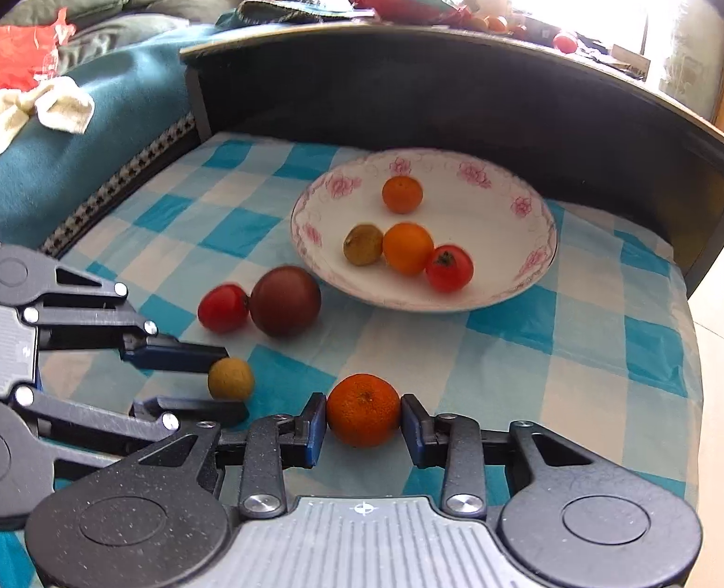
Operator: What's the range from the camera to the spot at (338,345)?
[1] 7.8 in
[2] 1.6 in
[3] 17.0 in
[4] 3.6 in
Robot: [1] 7.8 in
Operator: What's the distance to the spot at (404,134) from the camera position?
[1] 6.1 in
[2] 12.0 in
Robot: [2] 12.0 in
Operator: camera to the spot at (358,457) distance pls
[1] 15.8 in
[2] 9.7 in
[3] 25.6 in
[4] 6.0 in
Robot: [4] 6.0 in
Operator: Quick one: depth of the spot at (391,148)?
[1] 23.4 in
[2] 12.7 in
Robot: [2] 12.7 in
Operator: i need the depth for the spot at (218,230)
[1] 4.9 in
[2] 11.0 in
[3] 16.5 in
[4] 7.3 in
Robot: [2] 11.0 in
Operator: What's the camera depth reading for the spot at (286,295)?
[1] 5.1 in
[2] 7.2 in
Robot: [2] 7.2 in
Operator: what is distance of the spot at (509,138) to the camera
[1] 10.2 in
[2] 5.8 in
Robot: [1] 10.2 in
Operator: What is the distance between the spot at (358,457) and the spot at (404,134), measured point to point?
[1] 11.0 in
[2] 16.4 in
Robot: [1] 11.0 in
